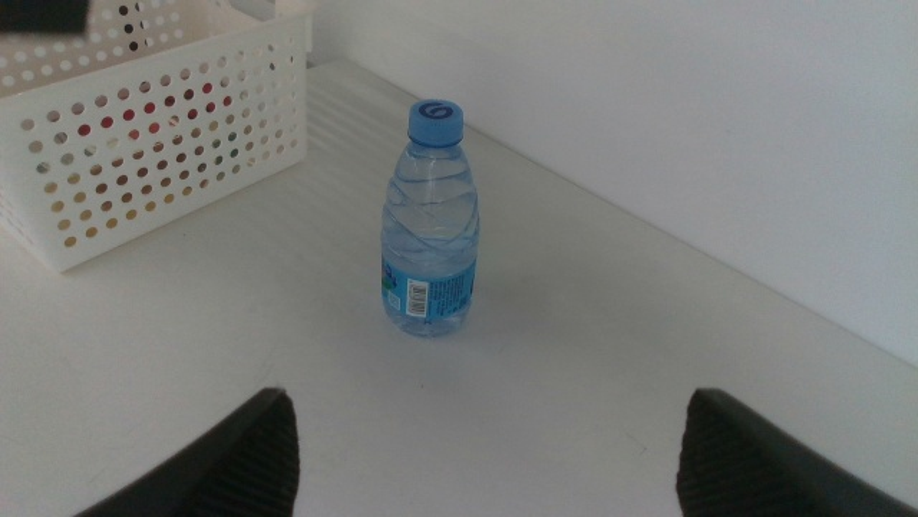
Prompt: Is the target, the bottle @ (x=428, y=239), left or right of where the fingers are?
Response: Left.

Prompt: Project the fingertip-to-bottle @ (x=428, y=239) vector onto the approach axis: how long is it? In cm, please.
Response: 28.3 centimetres.

